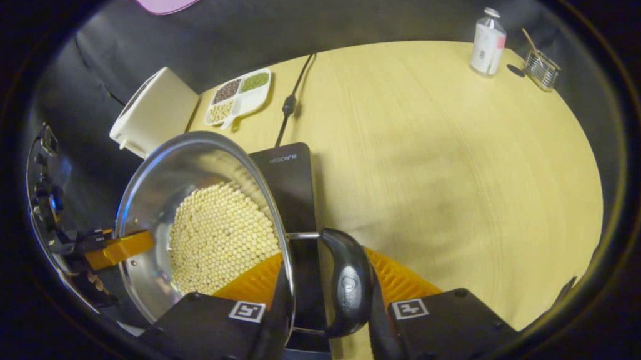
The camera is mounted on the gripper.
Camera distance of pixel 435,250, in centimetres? 18.1
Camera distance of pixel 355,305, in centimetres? 8.6
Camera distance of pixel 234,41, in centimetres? 30.2
